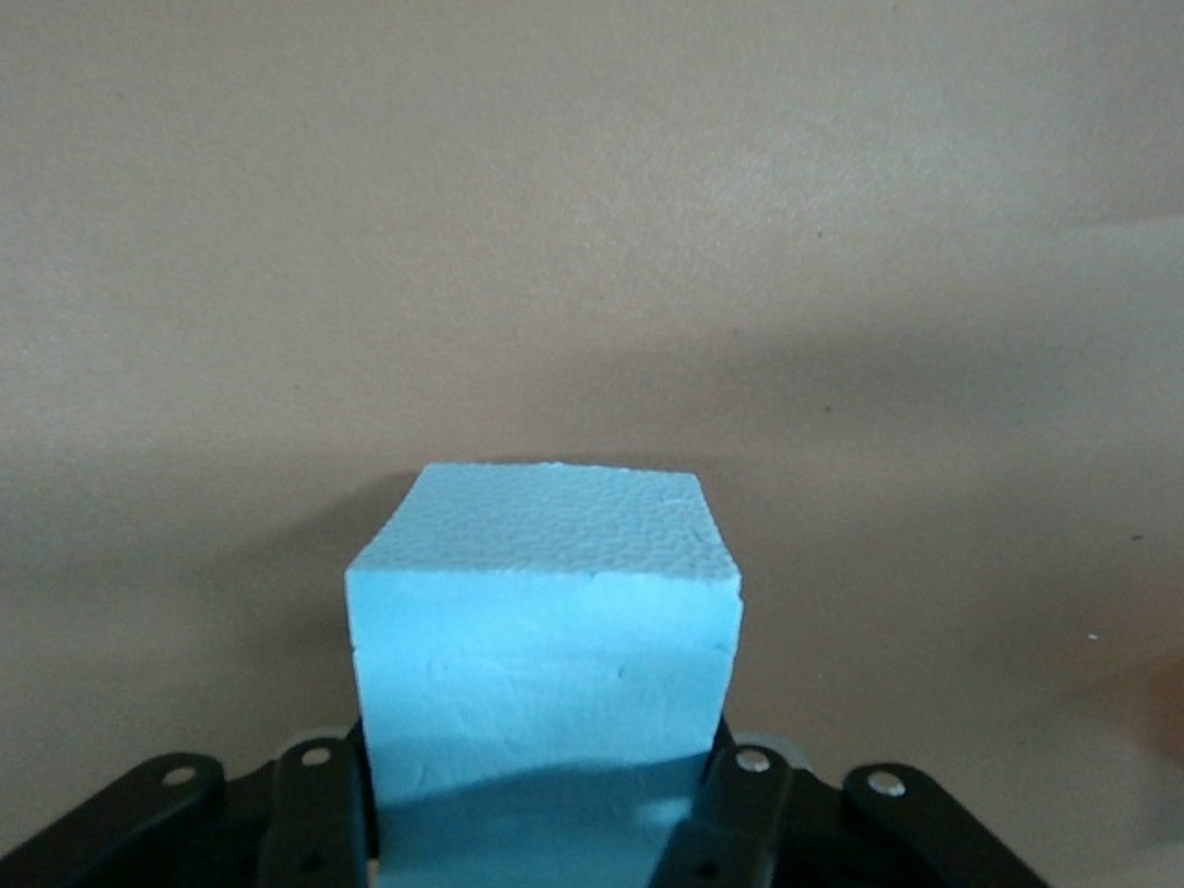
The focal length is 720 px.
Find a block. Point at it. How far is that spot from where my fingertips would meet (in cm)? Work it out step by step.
Where the fingertips would meet: pixel (552, 723), depth ≈ 16.4 cm
Block: pixel (544, 611), depth ≈ 10.2 cm
Ahead = object depth − fingertip depth = 10.2 − 16.4 = -6.2 cm
Right of the fingertips ≈ 0.3 cm
Down from the fingertips ≈ -3.9 cm
Straight-line distance = √(ahead² + right² + down²) = √((-6.2)² + 0.3² + (-3.9)²) = 7.3 cm
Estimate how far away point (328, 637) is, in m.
0.17
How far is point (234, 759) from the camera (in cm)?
17.2
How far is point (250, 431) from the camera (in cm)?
16.3
